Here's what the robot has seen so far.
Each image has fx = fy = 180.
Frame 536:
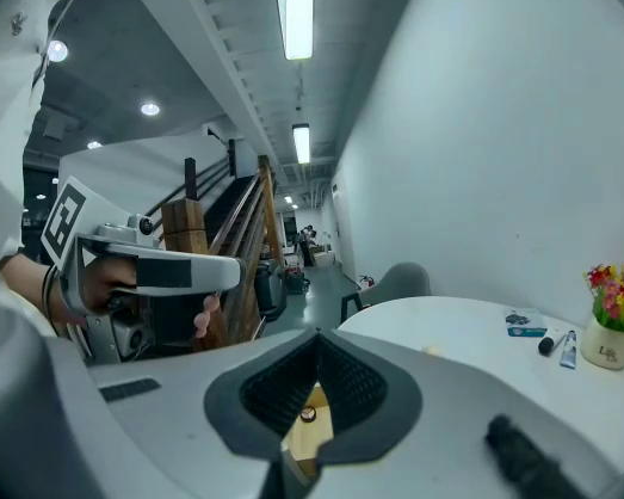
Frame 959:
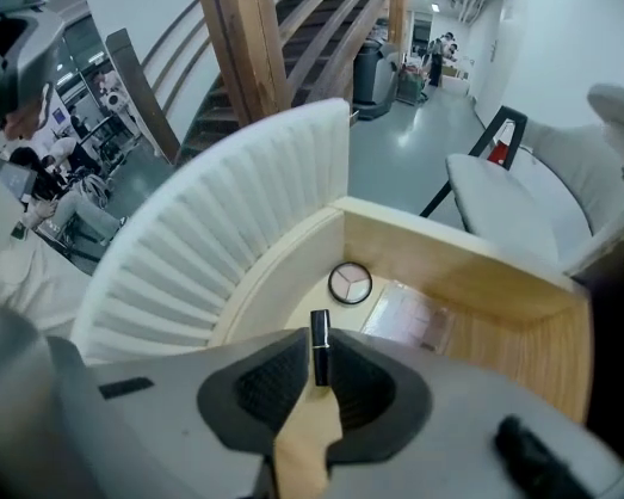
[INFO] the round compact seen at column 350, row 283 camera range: 20 cm.
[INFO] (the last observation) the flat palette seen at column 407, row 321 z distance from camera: 18 cm.
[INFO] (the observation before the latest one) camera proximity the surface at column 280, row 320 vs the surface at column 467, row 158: The surface at column 467, row 158.
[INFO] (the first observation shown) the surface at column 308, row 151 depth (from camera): 253 cm.
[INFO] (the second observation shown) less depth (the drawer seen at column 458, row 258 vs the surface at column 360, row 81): The drawer seen at column 458, row 258.
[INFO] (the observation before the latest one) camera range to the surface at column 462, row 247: 62 cm.
